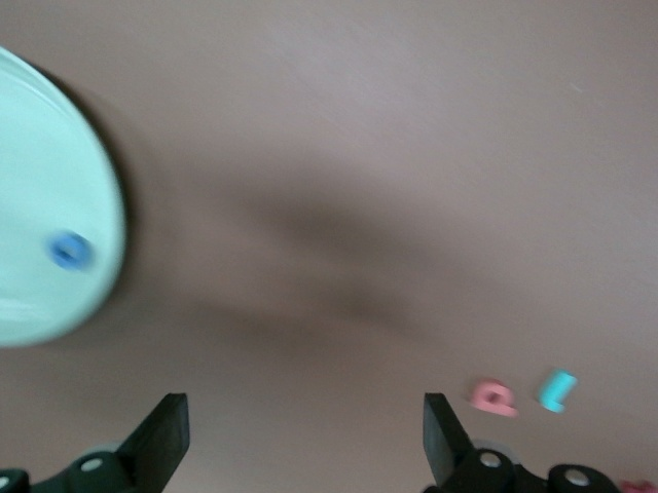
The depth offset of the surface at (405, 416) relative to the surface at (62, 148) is 2.4 in.
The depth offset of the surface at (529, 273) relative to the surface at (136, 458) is 6.5 in.
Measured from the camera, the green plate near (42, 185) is 10.3 in away.
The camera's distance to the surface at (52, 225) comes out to 10.6 in.
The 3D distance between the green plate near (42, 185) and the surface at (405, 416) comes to 12.2 in.
